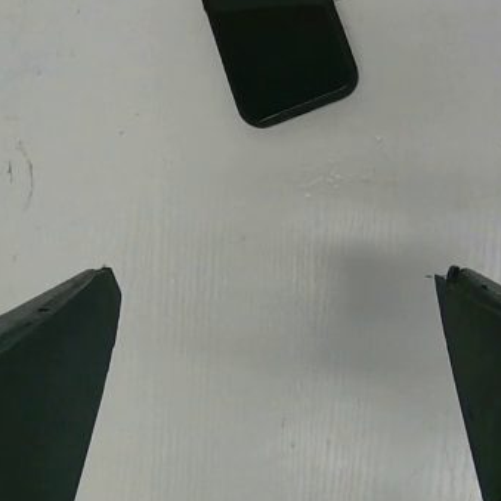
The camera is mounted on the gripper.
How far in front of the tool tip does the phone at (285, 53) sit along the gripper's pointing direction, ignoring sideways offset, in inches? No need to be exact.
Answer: 8 in
